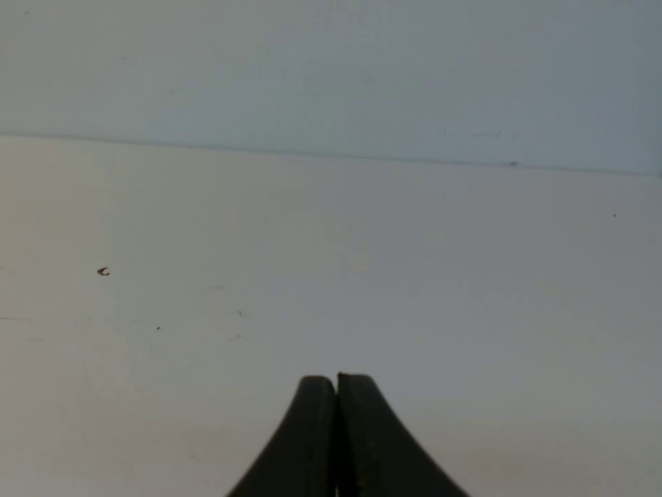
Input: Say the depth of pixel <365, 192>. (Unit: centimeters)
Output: 50.8 cm
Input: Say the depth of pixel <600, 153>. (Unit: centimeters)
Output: 55.7 cm
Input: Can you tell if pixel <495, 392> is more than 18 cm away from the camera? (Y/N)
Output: Y
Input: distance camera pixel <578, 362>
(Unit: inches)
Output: 14.0 in
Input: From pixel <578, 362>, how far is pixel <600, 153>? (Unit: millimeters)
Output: 266 mm
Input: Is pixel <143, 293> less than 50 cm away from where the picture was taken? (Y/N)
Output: Y
